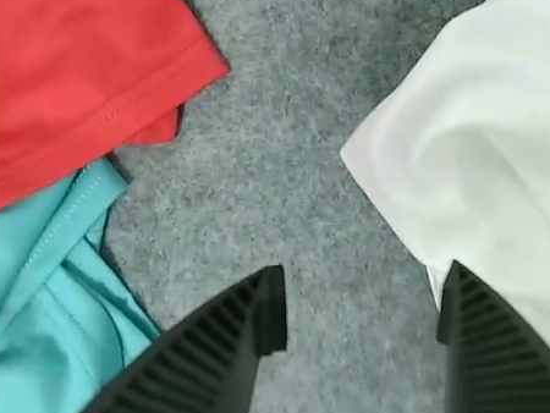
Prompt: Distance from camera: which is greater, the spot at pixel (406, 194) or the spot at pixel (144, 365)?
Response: spot at pixel (406, 194)

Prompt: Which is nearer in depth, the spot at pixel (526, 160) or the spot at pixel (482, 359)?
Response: spot at pixel (482, 359)

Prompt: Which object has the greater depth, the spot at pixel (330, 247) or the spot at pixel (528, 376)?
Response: spot at pixel (330, 247)

